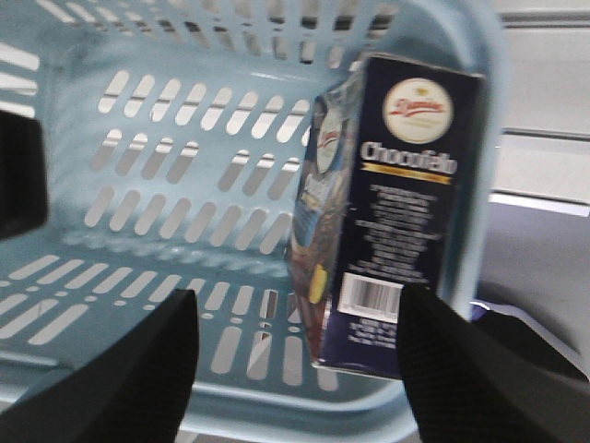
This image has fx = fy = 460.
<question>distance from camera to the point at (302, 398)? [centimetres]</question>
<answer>Approx. 19.3 centimetres</answer>
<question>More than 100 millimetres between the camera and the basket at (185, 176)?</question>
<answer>Yep</answer>
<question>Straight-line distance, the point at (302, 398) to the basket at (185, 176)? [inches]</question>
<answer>Approx. 6.9 inches</answer>
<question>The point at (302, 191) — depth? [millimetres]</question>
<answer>Approx. 283 millimetres</answer>
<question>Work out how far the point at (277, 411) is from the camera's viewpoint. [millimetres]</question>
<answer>Approx. 188 millimetres</answer>
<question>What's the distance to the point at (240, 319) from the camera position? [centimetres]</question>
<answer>Approx. 25.2 centimetres</answer>
